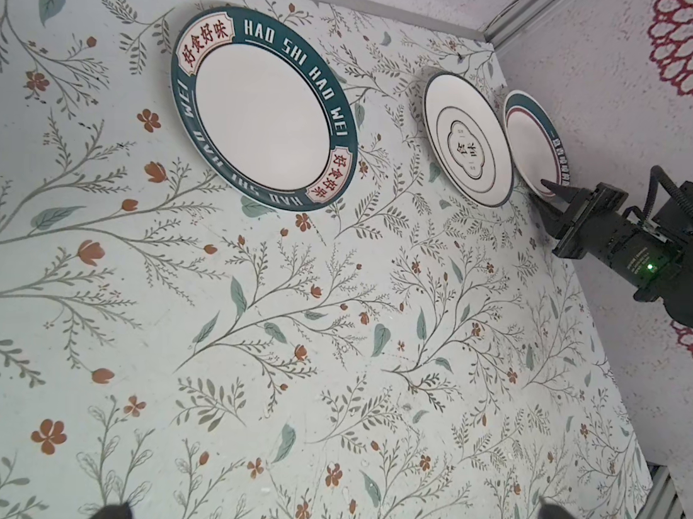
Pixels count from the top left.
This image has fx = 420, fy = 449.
### How much greater is the camera distance to the point at (327, 100) than to the point at (166, 2)? Report lengths in metres.
It's 0.069 meters farther away.

### camera-to-point at (403, 66) minus camera-to-point at (138, 451)? Report lengths in metres.
Something like 0.302 meters.

### i need the depth for the point at (368, 99)
Report lengths in metres.
I'd estimate 0.489 meters.

